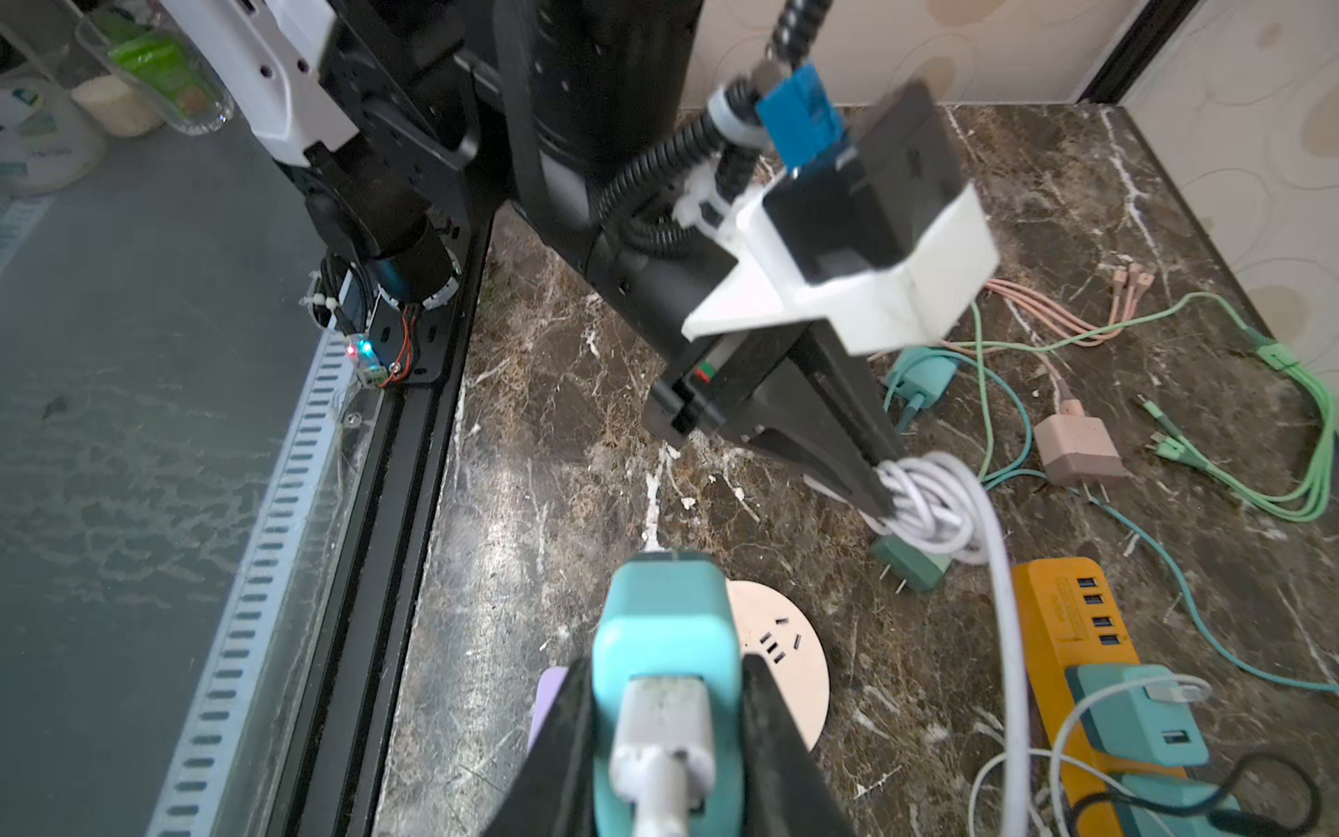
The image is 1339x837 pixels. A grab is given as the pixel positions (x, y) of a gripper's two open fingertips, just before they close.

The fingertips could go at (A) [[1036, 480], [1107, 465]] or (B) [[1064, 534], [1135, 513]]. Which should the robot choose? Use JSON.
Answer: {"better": "A", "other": "misses"}

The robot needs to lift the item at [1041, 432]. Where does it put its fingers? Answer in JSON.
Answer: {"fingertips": [[1081, 392], [1089, 502]]}

